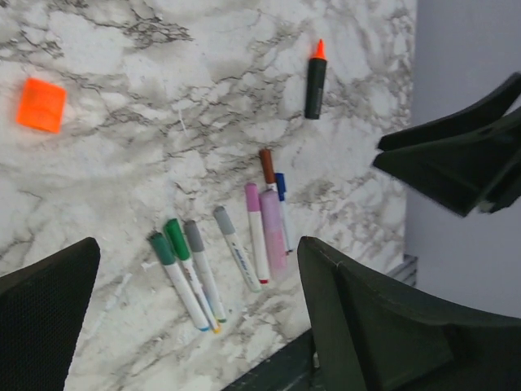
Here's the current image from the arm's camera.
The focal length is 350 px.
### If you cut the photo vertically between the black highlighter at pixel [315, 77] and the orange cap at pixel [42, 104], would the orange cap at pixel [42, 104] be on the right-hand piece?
no

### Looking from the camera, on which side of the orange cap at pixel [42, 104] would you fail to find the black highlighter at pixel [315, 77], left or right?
left

